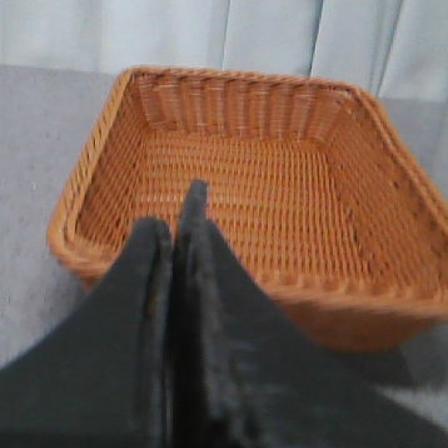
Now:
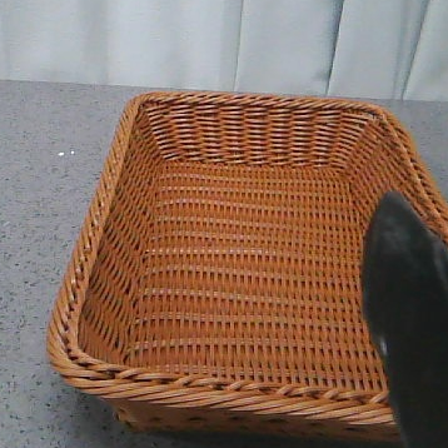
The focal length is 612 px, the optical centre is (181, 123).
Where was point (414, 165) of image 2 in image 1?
[385, 130]
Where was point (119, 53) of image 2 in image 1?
[111, 42]
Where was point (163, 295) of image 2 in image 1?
hidden
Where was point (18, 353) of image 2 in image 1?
[12, 274]
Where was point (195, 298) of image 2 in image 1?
hidden
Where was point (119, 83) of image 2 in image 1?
[111, 70]
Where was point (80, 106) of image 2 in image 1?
[73, 89]
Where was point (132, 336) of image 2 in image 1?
hidden
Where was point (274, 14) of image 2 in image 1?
[259, 9]
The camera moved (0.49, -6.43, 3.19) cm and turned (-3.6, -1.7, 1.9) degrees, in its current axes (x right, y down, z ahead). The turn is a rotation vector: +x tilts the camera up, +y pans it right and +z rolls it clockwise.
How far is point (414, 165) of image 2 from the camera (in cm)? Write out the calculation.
Same point in image 1: (385, 130)
Lens distortion: small
Corrected for the turn = (385, 130) rotated by (3.6, 1.7, -1.9) degrees = (405, 84)
Shift in y = 84 − 165 = -81 px
Pixels from centre = 84 − 123 = -39 px
Depth = (focal length × move down − pixels from centre × move ahead) ÷ shift = (612 × (-6.43) − (-39) × 3.19) ÷ (-81) = (-3935.16 − (-124.41)) ÷ (-81) = -3810.75 ÷ (-81) = 47.0 cm
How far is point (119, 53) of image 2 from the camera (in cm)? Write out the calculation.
Same point in image 1: (111, 42)
Lens distortion: small
Corrected for the turn = (111, 42) rotated by (3.6, 1.7, -1.9) degrees = (125, 5)
Shift in y = 5 − 53 = -48 px
Pixels from centre = 5 − 123 = -118 px
Depth = (focal length × move down − pixels from centre × move ahead) ÷ shift = (612 × (-6.43) − (-118) × 3.19) ÷ (-48) = (-3935.16 − (-376.42)) ÷ (-48) = -3558.74 ÷ (-48) = 74.1 cm
